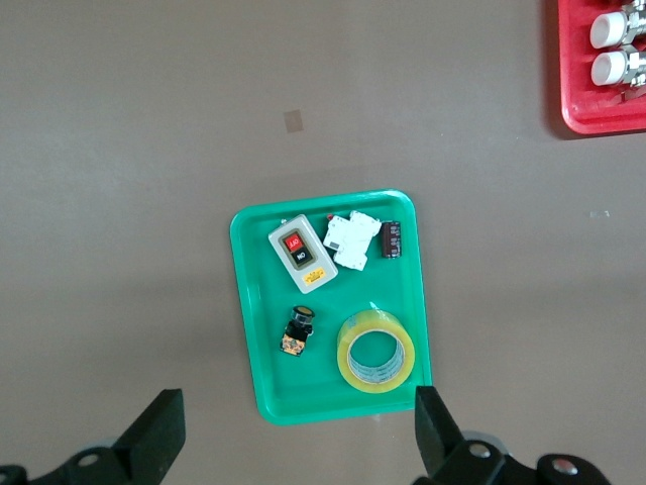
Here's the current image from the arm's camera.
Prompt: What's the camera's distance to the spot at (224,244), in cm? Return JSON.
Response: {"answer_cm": 57.6}

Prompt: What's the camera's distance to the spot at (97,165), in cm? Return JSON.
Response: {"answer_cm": 55.8}

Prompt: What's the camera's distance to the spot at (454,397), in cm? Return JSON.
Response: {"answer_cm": 61.3}

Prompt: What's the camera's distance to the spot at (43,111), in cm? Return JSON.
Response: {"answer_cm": 54.8}

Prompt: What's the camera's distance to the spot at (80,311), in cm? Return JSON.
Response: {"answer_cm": 58.5}

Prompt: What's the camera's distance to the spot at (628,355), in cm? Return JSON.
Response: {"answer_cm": 60.9}

